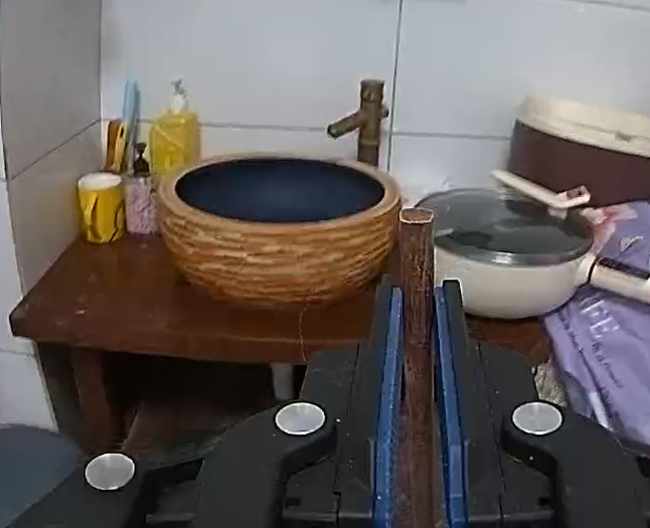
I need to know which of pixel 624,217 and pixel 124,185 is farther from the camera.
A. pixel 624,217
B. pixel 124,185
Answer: B
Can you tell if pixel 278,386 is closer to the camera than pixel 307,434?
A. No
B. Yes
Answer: A
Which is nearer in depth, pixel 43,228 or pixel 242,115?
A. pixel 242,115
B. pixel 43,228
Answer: B
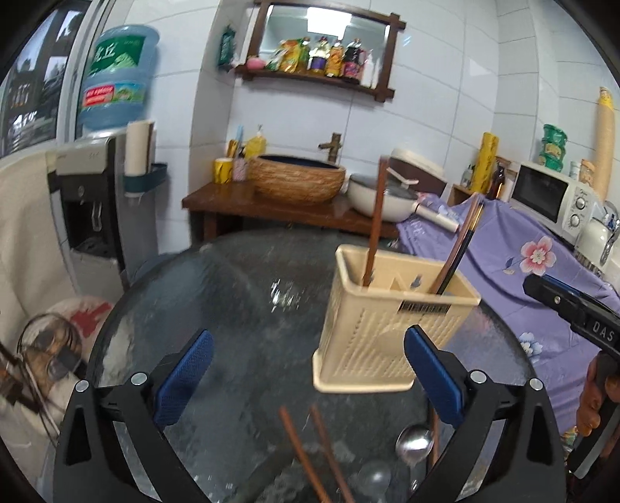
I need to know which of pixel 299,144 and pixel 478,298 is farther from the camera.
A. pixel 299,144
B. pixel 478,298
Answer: A
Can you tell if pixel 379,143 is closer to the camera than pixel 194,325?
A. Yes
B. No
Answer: B
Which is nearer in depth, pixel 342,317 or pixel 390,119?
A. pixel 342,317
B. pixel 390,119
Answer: A
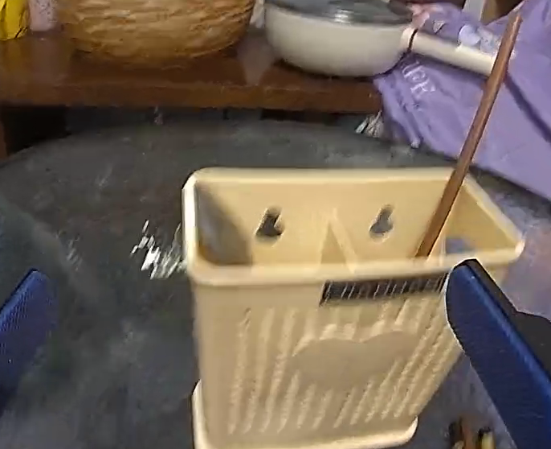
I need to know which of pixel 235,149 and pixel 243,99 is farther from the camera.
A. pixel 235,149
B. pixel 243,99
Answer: B
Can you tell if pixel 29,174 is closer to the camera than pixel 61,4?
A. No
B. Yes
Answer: B
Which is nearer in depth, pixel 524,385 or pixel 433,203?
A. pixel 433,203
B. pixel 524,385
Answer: B
